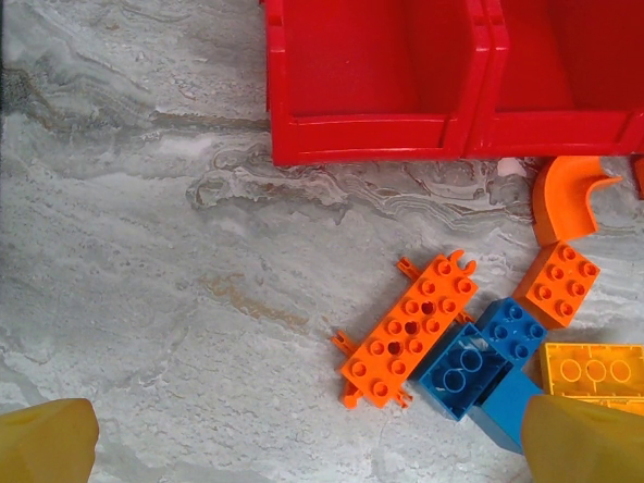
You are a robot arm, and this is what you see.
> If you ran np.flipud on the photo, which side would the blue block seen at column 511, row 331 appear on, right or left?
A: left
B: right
B
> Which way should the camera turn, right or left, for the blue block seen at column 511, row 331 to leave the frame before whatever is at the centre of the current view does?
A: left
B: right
A
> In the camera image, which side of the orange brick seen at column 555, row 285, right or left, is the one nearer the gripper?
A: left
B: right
A
